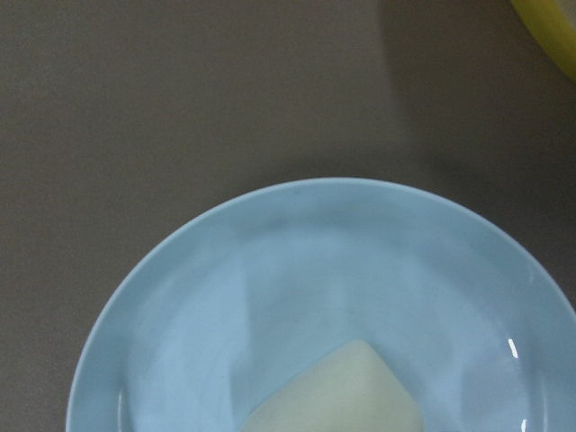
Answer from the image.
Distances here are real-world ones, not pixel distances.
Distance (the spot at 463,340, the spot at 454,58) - 0.105 meters
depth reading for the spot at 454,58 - 0.157 meters
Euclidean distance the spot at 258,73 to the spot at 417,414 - 0.138 meters
